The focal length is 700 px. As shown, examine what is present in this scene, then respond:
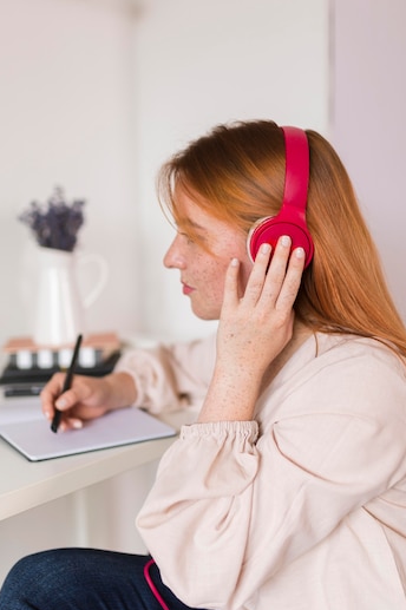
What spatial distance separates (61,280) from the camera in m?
1.54

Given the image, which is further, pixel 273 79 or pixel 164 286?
pixel 164 286

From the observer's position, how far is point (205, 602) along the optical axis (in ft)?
2.62

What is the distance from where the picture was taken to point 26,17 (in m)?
1.66

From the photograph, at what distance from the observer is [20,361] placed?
1.50 meters

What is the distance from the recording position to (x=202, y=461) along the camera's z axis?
0.84 meters

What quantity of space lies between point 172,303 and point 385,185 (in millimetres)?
675

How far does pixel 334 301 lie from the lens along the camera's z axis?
0.92 meters

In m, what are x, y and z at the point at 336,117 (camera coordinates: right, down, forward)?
(0.28, -0.39, 1.44)

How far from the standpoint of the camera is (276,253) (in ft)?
2.88

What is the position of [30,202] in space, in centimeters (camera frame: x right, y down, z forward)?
(-42, -25, 172)

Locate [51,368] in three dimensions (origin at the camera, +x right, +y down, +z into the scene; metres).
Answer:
(-0.31, 0.13, 1.46)

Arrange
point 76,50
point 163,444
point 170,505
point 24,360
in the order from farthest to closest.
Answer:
1. point 76,50
2. point 24,360
3. point 163,444
4. point 170,505

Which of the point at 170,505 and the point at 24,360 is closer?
the point at 170,505

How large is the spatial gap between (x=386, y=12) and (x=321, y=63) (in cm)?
17

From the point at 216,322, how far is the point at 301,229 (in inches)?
34.5

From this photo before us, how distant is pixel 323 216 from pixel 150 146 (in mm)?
1079

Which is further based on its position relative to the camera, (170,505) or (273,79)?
(273,79)

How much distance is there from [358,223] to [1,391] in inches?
34.1

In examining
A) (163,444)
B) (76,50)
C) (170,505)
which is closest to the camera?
(170,505)

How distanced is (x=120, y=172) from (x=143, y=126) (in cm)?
14

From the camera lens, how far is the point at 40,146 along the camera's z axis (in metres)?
1.73

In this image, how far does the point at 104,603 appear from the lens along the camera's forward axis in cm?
99
